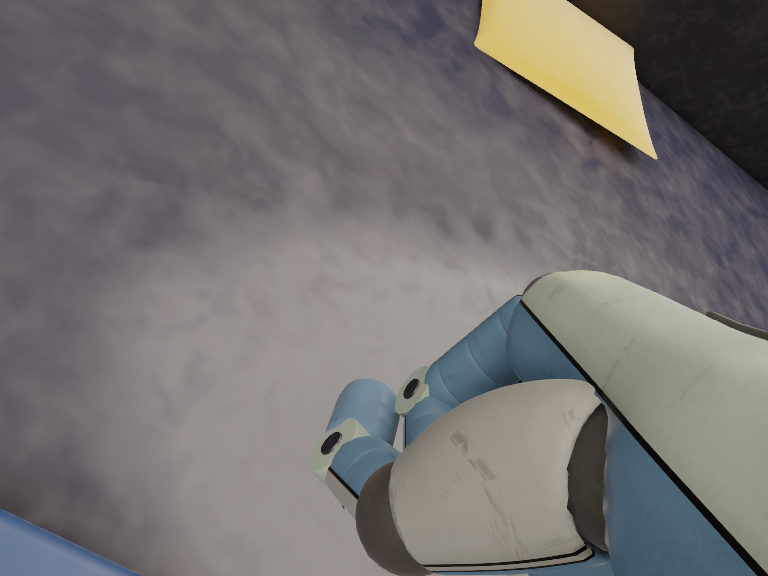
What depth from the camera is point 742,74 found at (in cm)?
113.3

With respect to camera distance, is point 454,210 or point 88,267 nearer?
point 88,267

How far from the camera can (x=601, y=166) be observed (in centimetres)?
86.3

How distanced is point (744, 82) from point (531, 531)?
134.2 centimetres

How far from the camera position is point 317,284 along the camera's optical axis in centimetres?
44.6

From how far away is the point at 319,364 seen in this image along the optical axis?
41.3cm

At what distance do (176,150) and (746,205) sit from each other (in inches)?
46.62

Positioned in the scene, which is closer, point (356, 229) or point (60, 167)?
point (60, 167)

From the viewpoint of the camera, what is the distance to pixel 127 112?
0.42 m

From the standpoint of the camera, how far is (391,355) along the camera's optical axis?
456 mm

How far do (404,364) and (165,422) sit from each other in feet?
0.62

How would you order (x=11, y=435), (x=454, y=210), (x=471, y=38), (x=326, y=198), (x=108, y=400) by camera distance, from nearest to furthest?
(x=11, y=435)
(x=108, y=400)
(x=326, y=198)
(x=454, y=210)
(x=471, y=38)

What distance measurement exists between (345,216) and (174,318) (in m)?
0.18

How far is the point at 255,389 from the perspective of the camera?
0.38 m

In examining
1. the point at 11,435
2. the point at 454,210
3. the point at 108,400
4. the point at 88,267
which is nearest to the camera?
the point at 11,435

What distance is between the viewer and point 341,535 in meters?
0.36

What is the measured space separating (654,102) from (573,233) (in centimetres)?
61.5

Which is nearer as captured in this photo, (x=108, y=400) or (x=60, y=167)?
(x=108, y=400)

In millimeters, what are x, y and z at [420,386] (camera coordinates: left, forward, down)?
(-8, 135, 23)

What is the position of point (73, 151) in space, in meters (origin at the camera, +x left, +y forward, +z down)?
(0.199, 0.379, -0.088)

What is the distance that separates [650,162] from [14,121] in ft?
3.05

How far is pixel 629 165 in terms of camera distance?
93.0cm

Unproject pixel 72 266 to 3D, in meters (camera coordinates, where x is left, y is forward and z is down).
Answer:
(0.182, 0.344, -0.013)
